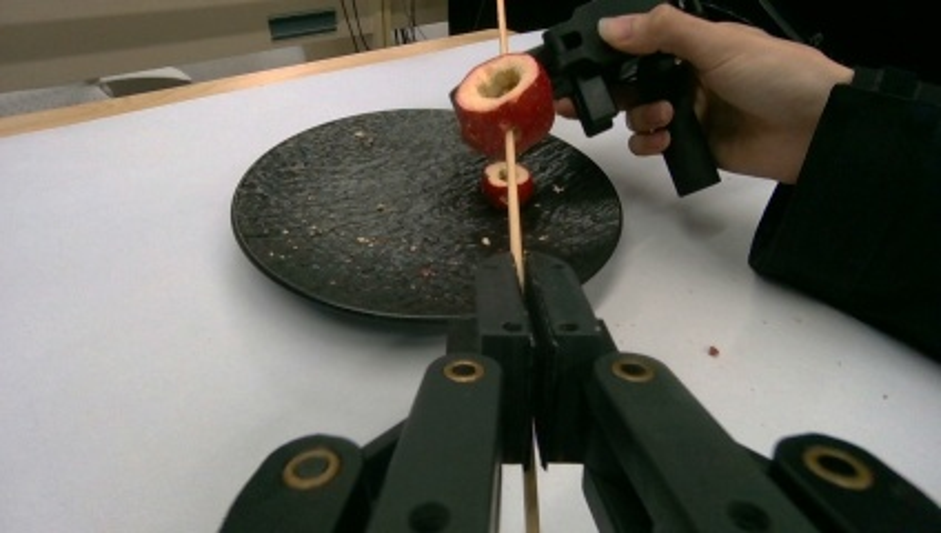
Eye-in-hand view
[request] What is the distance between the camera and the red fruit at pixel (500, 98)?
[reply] 19.1 centimeters.
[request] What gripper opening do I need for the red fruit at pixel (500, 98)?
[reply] 4.1 centimeters.
